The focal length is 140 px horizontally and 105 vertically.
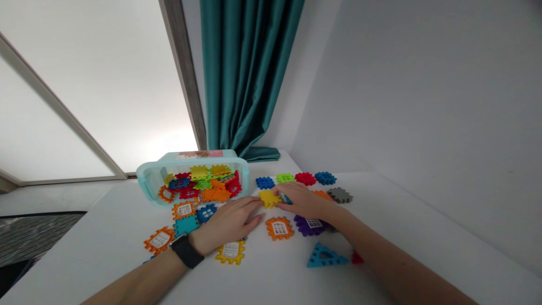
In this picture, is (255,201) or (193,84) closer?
(255,201)

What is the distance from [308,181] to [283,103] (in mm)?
786

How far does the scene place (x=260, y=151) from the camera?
108.2cm

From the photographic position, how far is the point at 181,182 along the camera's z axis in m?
0.378

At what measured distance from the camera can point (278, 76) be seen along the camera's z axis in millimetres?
668

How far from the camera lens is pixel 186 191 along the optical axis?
377mm

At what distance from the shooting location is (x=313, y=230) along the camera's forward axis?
1.074 ft

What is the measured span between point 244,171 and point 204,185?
0.183 meters

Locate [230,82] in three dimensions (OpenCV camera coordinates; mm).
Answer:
(-186, -421, 630)

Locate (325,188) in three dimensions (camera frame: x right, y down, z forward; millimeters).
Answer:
(163, 145, 483)

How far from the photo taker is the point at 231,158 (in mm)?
341

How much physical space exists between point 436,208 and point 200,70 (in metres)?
1.133

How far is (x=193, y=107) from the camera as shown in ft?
2.578

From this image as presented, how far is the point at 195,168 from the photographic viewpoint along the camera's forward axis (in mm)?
406

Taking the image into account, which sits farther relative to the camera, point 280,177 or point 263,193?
point 280,177

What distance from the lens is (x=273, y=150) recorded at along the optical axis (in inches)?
43.40

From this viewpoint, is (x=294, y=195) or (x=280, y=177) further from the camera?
(x=280, y=177)

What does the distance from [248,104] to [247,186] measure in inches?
24.80

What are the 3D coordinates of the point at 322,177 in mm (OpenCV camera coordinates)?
(165, 111, 517)

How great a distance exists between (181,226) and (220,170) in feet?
0.680

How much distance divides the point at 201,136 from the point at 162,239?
0.799 m

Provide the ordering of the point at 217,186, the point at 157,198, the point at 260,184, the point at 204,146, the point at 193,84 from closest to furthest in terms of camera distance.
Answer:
the point at 157,198 → the point at 217,186 → the point at 260,184 → the point at 193,84 → the point at 204,146

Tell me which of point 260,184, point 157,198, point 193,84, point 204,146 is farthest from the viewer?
point 204,146
